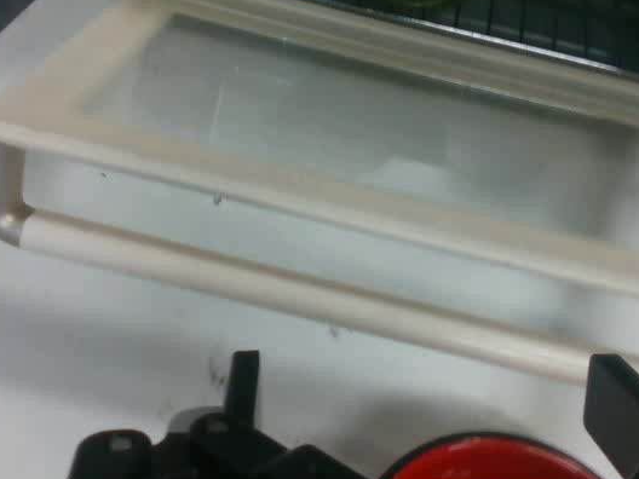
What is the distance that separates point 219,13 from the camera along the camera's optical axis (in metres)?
0.456

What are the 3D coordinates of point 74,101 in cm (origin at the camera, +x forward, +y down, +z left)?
(31.9, -6.1, 10.7)

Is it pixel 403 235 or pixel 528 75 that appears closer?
pixel 403 235

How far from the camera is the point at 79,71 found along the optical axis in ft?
1.128

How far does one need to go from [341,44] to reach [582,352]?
0.248 m

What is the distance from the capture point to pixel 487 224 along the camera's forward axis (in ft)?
1.001

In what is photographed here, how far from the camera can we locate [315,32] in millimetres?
461

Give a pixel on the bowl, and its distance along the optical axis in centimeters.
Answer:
(491, 465), 35.1 centimeters

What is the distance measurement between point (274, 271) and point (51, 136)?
0.104 metres

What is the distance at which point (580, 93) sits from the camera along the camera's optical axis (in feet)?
1.509

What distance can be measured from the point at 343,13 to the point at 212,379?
0.238 meters

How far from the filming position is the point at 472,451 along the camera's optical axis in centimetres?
35.0

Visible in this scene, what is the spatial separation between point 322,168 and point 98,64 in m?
0.155

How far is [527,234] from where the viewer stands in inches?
12.03

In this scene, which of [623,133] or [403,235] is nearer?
[403,235]

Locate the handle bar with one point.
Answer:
[308, 294]

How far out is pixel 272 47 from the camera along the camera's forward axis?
0.499m

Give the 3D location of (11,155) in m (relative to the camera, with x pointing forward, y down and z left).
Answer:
(0.297, -0.034, 0.125)
